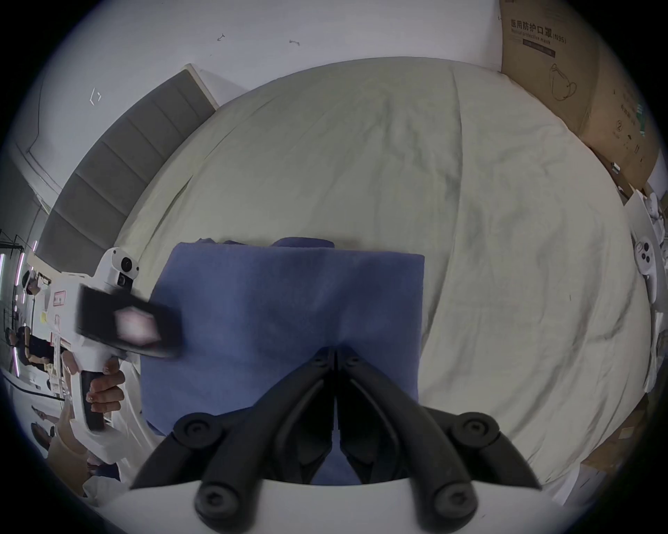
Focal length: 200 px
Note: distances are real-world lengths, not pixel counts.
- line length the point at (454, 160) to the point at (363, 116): 16.0 centimetres
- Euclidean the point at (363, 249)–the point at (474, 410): 14.7 centimetres
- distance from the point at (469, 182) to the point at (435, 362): 16.5 centimetres
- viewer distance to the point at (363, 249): 15.3 centimetres
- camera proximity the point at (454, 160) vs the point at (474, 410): The point at (474, 410)
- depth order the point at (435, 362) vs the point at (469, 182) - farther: The point at (469, 182)
